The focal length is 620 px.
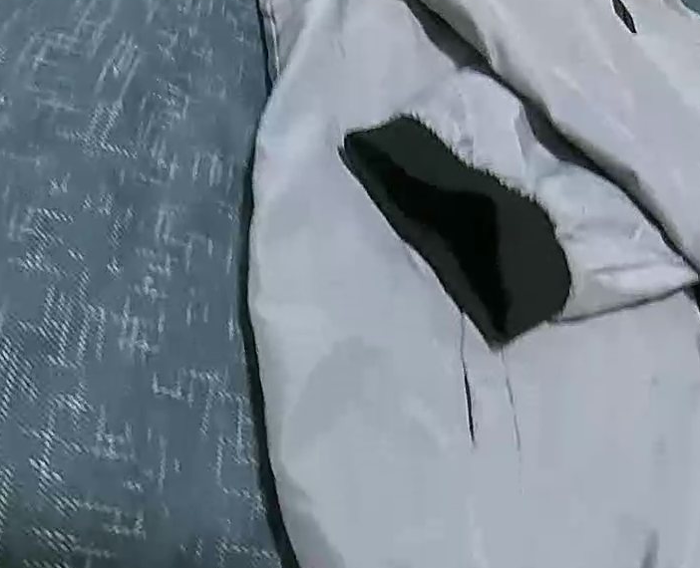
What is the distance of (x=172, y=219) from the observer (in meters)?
0.164

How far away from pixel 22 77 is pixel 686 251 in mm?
275

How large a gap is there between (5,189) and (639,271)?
0.757ft

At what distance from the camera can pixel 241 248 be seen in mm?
173

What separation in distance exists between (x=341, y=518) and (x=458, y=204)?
106 millimetres

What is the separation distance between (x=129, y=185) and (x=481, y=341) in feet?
0.384

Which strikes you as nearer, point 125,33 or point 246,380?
point 246,380

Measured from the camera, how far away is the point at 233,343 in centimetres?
15.8

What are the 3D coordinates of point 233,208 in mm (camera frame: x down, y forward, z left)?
(-23, 177, 34)

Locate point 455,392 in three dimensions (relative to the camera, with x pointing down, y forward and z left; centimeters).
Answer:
(3.2, 17.9, -3.1)

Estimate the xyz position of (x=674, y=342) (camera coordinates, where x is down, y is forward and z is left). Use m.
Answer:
(0.019, 0.237, -0.140)

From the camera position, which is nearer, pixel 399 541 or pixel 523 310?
pixel 399 541

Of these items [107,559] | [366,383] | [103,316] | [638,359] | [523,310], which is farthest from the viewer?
[638,359]

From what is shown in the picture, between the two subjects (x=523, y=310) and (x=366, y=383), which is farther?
(x=523, y=310)

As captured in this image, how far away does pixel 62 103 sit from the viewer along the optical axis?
0.163 metres

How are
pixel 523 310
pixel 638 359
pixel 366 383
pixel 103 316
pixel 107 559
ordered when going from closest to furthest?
pixel 107 559
pixel 103 316
pixel 366 383
pixel 523 310
pixel 638 359

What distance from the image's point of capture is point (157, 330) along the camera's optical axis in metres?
0.148

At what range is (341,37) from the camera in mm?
231

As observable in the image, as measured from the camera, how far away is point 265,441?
0.152 meters

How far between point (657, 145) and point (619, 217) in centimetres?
7.6

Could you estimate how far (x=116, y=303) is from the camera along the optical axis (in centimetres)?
14.5

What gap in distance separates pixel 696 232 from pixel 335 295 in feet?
0.625

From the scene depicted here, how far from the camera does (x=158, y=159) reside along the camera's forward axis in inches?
6.72
